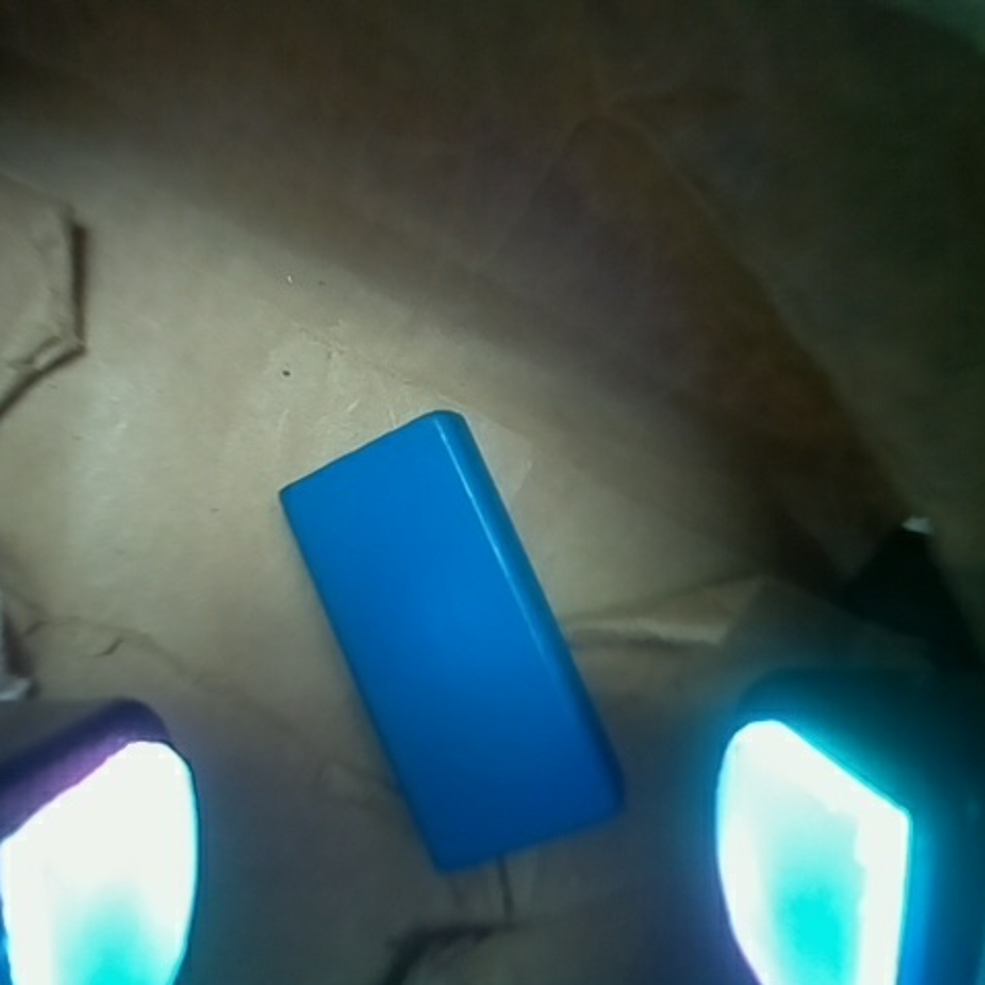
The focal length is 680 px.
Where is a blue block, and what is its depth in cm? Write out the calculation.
Location: (452, 641)
Endpoints: (367, 446), (537, 844)
Apparent size = √((537 - 367)² + (844 - 446)²) = 433 px
Real size ≈ 6.3 cm
Depth = focal length · real size / apparent size = 680 · 6.3 / 433 = 9.9 cm
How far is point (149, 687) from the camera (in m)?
0.109
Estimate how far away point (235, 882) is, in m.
0.108
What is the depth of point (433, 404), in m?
0.113
